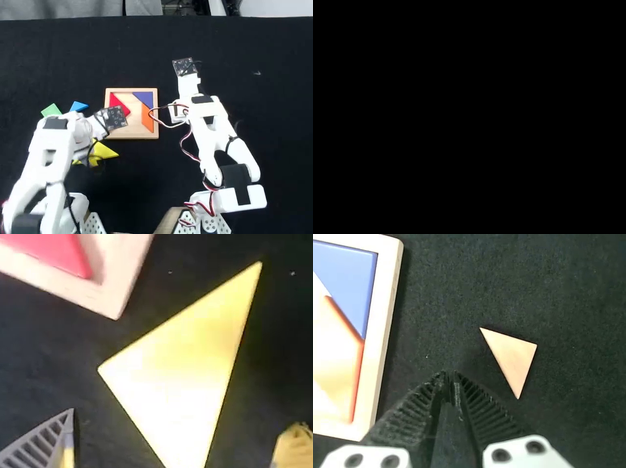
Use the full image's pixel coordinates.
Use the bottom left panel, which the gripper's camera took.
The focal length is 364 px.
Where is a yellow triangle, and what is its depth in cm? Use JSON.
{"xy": [187, 377], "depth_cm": 14.5}
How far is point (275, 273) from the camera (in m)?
0.127
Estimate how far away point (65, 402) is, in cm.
17.3
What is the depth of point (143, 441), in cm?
16.6
